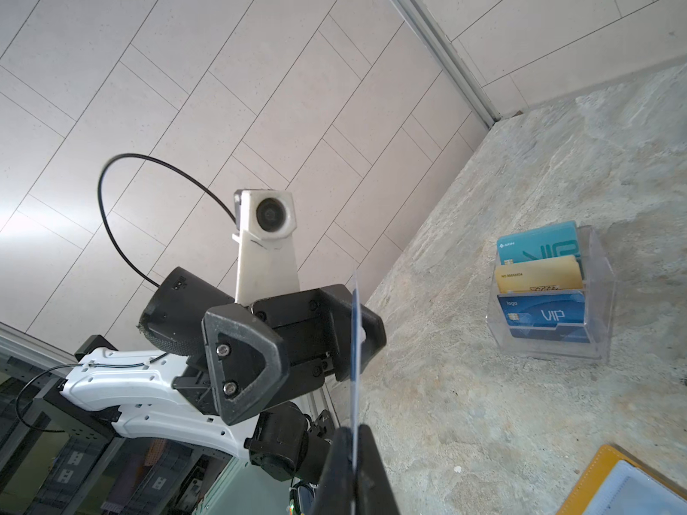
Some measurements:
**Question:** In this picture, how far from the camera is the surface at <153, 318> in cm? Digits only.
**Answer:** 24.4

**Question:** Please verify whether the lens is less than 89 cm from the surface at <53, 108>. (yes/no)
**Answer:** yes

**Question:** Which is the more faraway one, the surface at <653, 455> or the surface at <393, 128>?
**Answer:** surface at <393, 128>

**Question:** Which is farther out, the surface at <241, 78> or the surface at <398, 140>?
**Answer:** surface at <398, 140>

